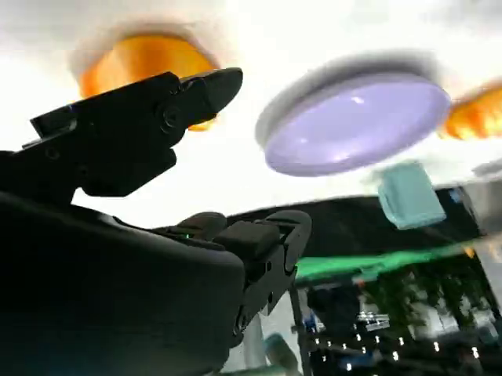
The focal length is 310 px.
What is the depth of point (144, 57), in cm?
19.3
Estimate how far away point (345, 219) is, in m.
0.932
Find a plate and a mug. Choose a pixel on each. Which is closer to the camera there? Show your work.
Plate: pixel (352, 126), depth ≈ 36.0 cm
Mug: pixel (408, 196), depth ≈ 51.4 cm
Compare the depths: 36.0 < 51.4
Closer to the camera: plate
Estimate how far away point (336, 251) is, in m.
0.913
